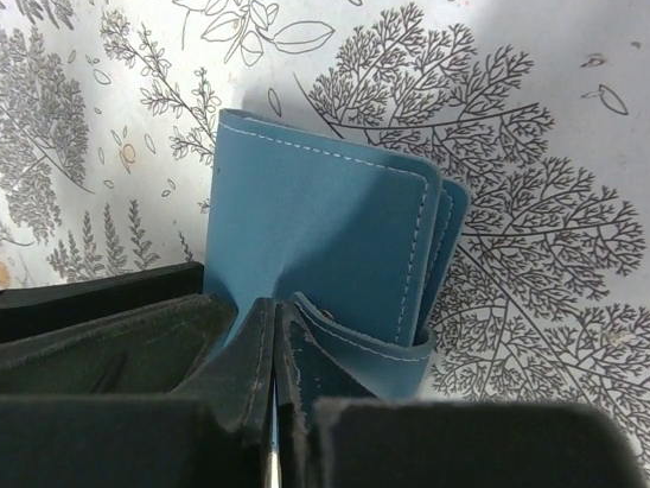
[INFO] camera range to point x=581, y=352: 0.127 m.
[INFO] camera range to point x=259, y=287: 0.155 m.
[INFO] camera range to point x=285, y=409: 0.075 m.
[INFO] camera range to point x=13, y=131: 0.244 m.
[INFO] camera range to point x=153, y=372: 0.160 m.
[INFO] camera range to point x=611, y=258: 0.118 m.
